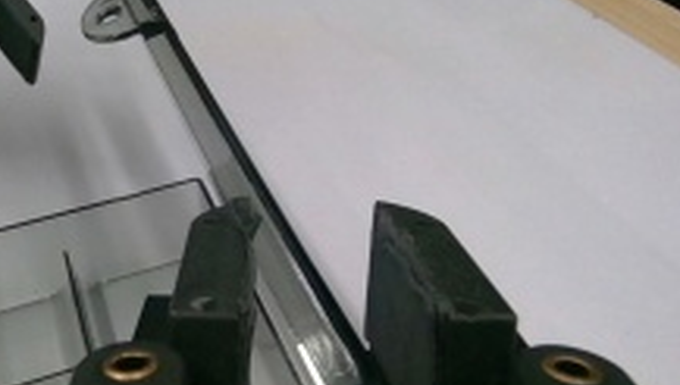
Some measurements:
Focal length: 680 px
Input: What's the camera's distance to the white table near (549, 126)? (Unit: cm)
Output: 38.5 cm
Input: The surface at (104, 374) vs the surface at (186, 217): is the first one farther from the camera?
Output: no
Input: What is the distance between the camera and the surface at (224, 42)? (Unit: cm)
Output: 44.2 cm
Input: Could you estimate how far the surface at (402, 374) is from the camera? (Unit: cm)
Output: 8.3 cm
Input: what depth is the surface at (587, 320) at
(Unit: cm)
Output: 28.4 cm
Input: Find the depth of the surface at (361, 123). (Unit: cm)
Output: 37.7 cm
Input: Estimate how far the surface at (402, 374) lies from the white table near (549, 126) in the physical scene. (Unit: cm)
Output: 32.4 cm
